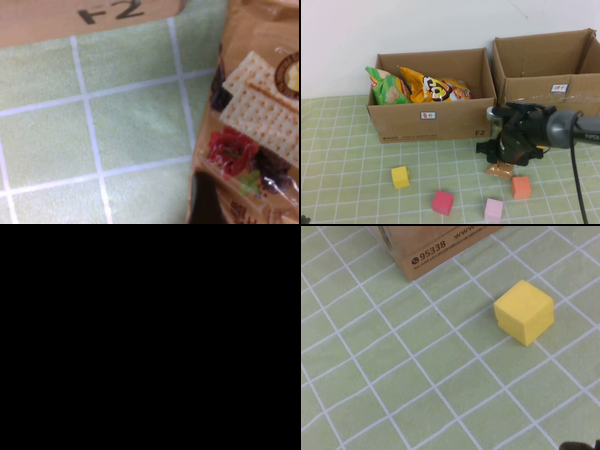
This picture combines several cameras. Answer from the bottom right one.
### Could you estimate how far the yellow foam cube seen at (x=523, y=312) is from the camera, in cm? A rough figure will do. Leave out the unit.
38

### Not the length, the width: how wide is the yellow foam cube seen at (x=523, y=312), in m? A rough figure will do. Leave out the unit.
0.05

